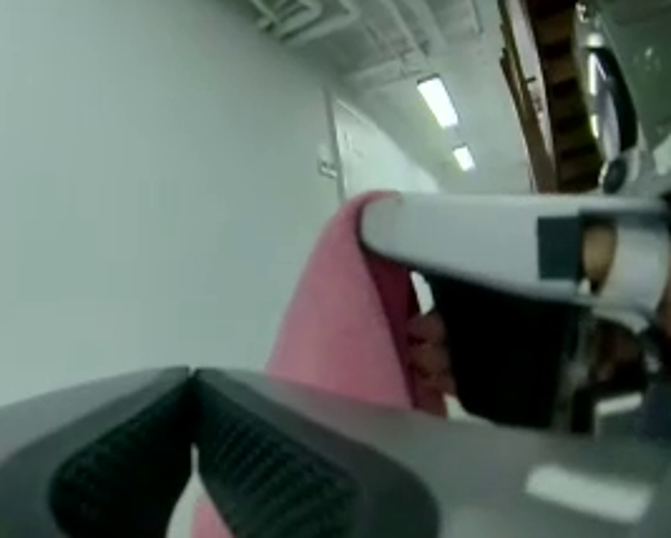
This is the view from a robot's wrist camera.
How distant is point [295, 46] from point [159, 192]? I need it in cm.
162.7 centimetres
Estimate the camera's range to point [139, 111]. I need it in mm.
1096 millimetres
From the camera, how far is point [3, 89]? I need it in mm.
645 millimetres
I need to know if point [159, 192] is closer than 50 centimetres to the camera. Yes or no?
No
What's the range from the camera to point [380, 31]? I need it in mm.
2566 millimetres
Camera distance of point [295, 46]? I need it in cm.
222.1 centimetres
